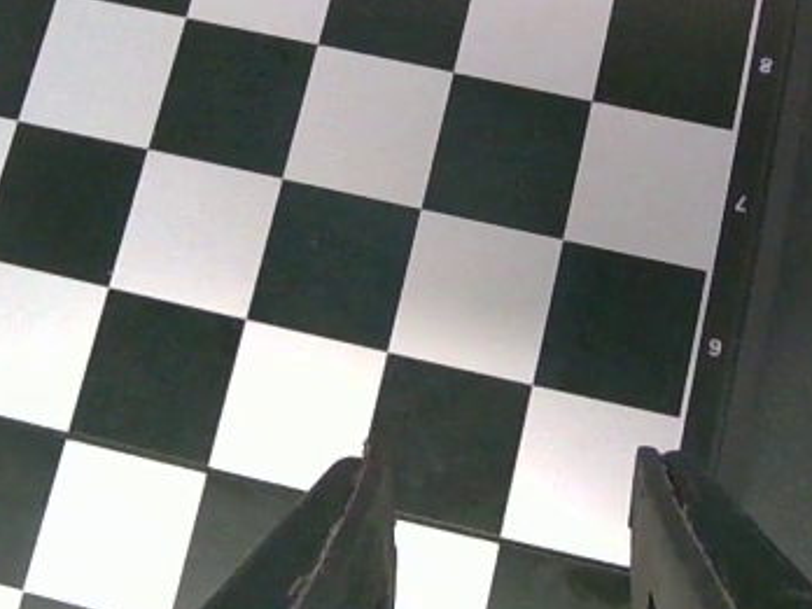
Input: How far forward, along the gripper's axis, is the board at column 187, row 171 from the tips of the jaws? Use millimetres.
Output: The board at column 187, row 171 is 111 mm ahead.
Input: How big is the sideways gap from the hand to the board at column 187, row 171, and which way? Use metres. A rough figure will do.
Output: Estimate: 0.07 m left.
